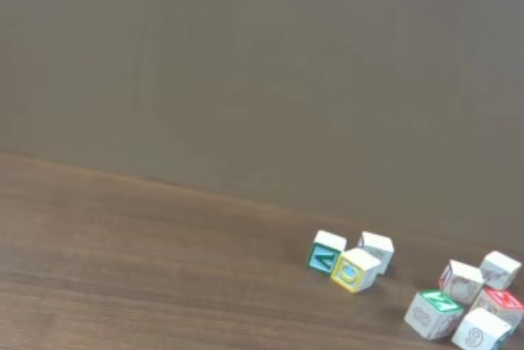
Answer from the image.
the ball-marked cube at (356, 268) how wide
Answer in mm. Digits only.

41

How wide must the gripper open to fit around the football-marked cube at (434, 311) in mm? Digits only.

39

